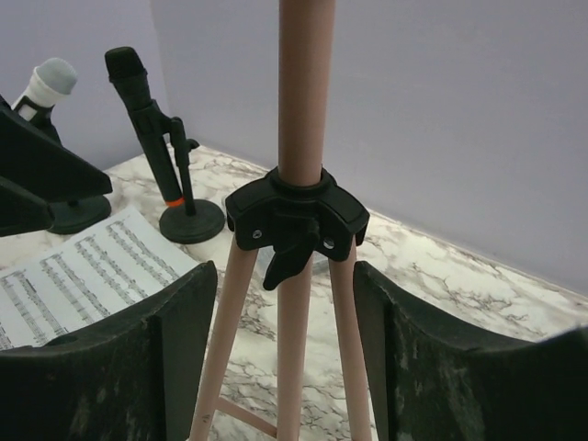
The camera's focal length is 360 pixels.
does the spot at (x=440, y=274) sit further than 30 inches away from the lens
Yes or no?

No

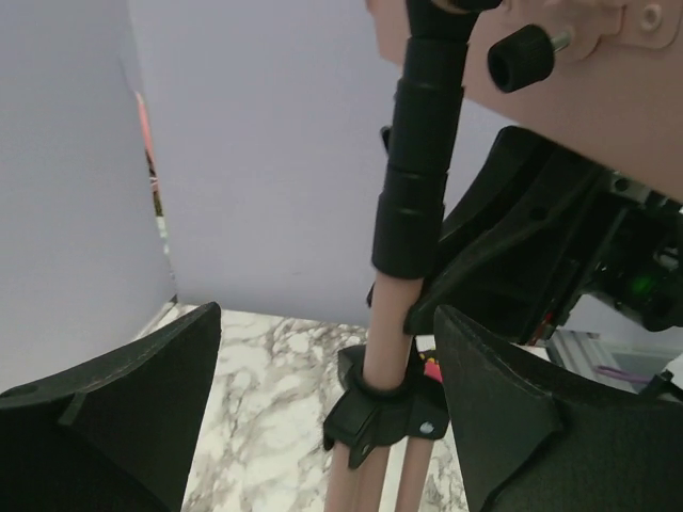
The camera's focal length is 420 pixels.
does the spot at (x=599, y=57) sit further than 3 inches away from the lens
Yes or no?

Yes

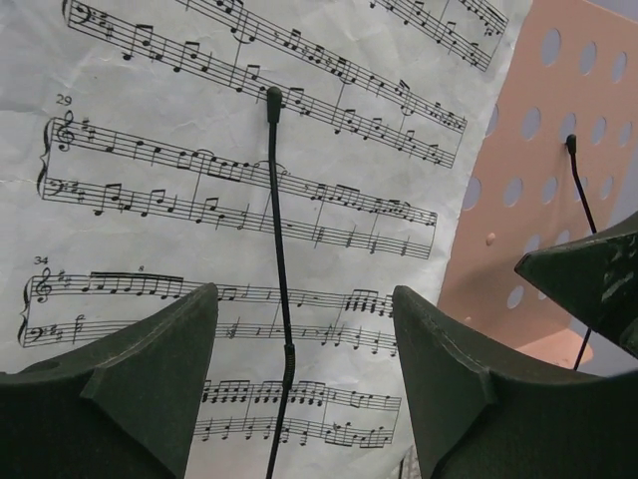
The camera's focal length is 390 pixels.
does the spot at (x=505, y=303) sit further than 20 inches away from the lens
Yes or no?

No

